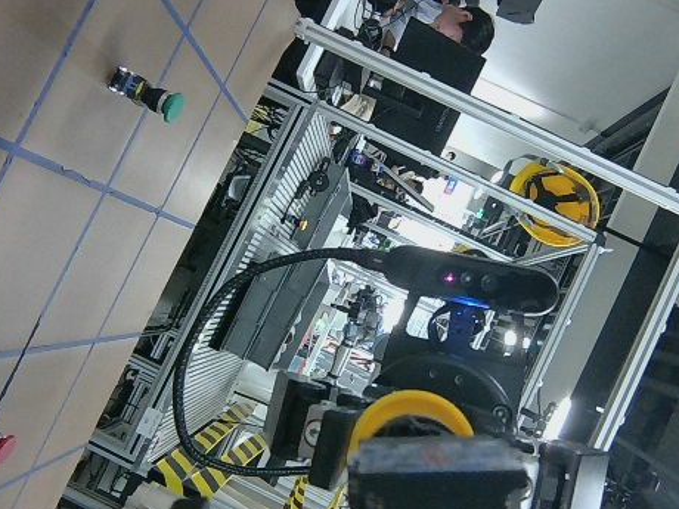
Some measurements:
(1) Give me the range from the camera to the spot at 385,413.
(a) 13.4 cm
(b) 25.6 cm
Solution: (b) 25.6 cm
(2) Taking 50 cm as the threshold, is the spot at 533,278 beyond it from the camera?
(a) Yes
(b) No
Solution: (b) No
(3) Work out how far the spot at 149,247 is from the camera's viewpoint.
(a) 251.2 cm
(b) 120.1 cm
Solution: (b) 120.1 cm
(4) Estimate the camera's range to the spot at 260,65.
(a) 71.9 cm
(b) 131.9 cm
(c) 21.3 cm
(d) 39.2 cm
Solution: (b) 131.9 cm
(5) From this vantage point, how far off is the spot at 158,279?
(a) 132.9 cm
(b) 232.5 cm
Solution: (a) 132.9 cm
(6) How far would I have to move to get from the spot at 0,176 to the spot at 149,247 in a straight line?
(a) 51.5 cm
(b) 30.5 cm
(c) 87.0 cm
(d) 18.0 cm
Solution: (a) 51.5 cm
